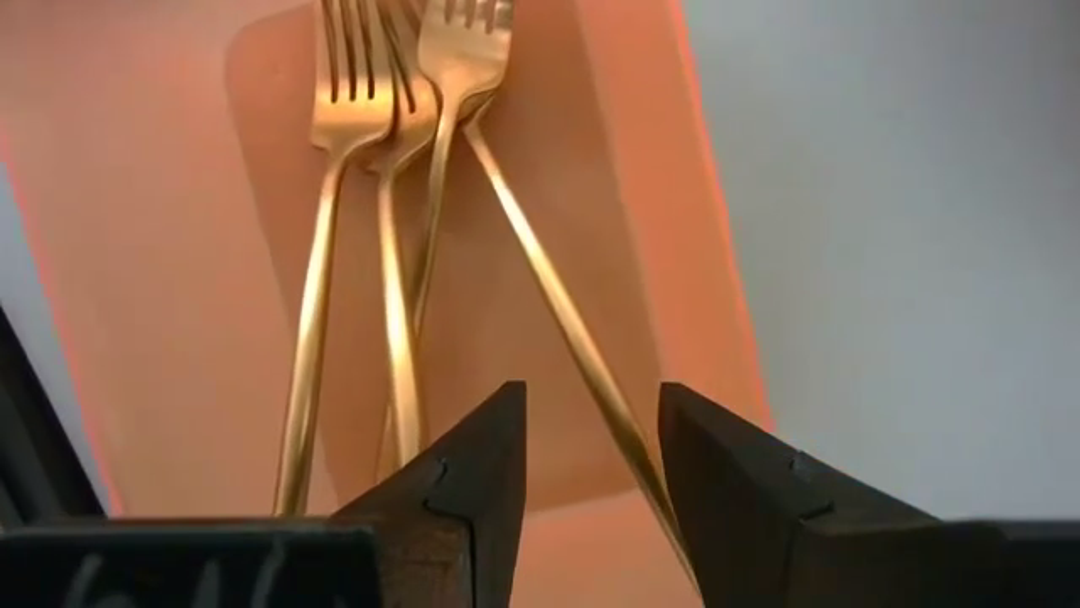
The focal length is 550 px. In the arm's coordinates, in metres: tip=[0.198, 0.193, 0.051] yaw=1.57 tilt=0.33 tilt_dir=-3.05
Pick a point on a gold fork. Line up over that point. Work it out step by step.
Gold fork: at (355, 78)
Going straight down, the gripper lands at: (585, 368)
Gap right in the image ≈ -0.060 m
Gap up in the image ≈ 0.078 m
Image right, in the arm's axes = (cos(yaw), sin(yaw)) = (cos(1.57), sin(1.57)) = (0.001, 1.000)
Image up, in the arm's axes = (-sin(yaw), cos(yaw)) = (-1.000, 0.001)
Move = gap right * image right + gap up * image up = -0.060 * (0.001, 1.000) + 0.078 * (-1.000, 0.001) = (-0.078, -0.060) m
New position = tip + move = (0.198, 0.193) + (-0.078, -0.060) = (0.120, 0.133) m
Length of the move = sqrt((-0.078)^2 + (-0.060)^2) = 0.098 m
Already lined up (within 0.02 m)? 0.098 >= 0.02, so no
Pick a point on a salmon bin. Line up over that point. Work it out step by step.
Salmon bin: at (162, 161)
Going straight down, the gripper lands at: (585, 368)
Gap right in the image ≈ -0.126 m
Gap up in the image ≈ 0.063 m
Image right, in the arm's axes = (cos(yaw), sin(yaw)) = (cos(1.57), sin(1.57)) = (0.001, 1.000)
Image up, in the arm's axes = (-sin(yaw), cos(yaw)) = (-1.000, 0.001)
Move = gap right * image right + gap up * image up = -0.126 * (0.001, 1.000) + 0.063 * (-1.000, 0.001) = (-0.063, -0.126) m
New position = tip + move = (0.198, 0.193) + (-0.063, -0.126) = (0.135, 0.067) m
Length of the move = sqrt((-0.063)^2 + (-0.126)^2) = 0.141 m
Already lined up (within 0.02 m)? 0.141 >= 0.02, so no
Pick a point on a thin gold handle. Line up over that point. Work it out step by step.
Thin gold handle: at (564, 306)
Going straight down, the gripper lands at: (585, 368)
Gap right in the image ≈ -0.006 m
Gap up in the image ≈ 0.018 m
Image right, in the arm's axes = (cos(yaw), sin(yaw)) = (cos(1.57), sin(1.57)) = (0.001, 1.000)
Image up, in the arm's axes = (-sin(yaw), cos(yaw)) = (-1.000, 0.001)
Move = gap right * image right + gap up * image up = -0.006 * (0.001, 1.000) + 0.018 * (-1.000, 0.001) = (-0.018, -0.006) m
New position = tip + move = (0.198, 0.193) + (-0.018, -0.006) = (0.180, 0.187) m
Length of the move = sqrt((-0.018)^2 + (-0.006)^2) = 0.019 m
Already lined up (within 0.02 m)? 0.019 < 0.02, so yes
